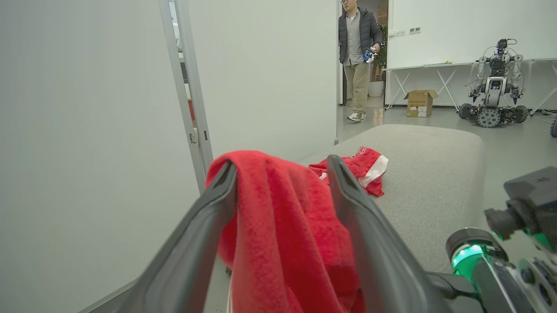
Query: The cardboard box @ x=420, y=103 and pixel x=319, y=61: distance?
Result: roughly 2.4 m
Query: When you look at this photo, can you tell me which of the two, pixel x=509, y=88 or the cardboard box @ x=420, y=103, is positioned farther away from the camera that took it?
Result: Farther: the cardboard box @ x=420, y=103
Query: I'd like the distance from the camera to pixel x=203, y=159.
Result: Roughly 0.8 m.
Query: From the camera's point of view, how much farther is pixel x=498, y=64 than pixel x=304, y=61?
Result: Estimated 1.0 m.
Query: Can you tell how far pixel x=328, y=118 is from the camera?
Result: Roughly 1.4 m from the viewpoint.
